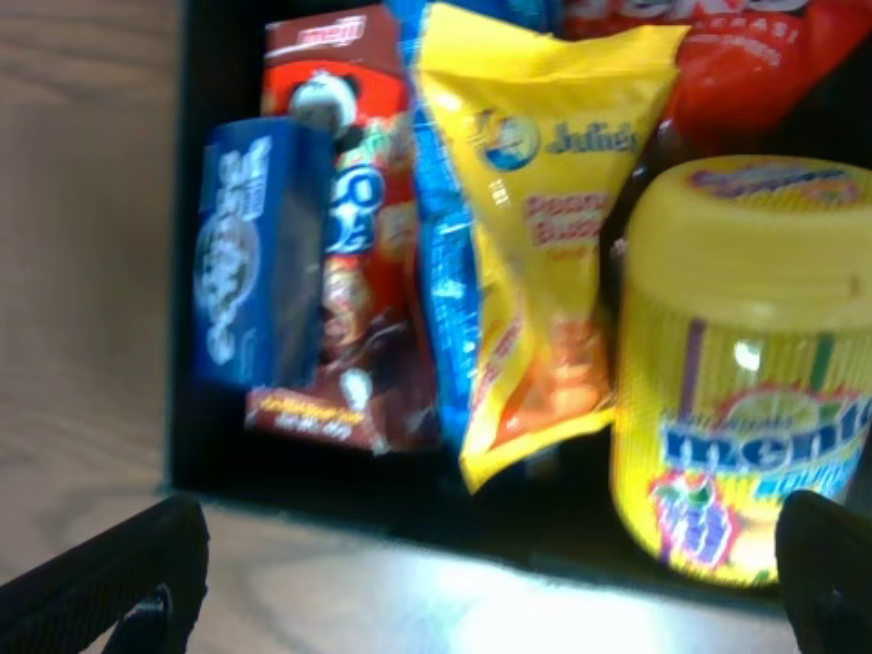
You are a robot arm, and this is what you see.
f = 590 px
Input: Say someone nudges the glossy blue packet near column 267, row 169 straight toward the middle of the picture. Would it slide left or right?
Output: Right.
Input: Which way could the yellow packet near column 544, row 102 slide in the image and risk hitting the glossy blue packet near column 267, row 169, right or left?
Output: Left.
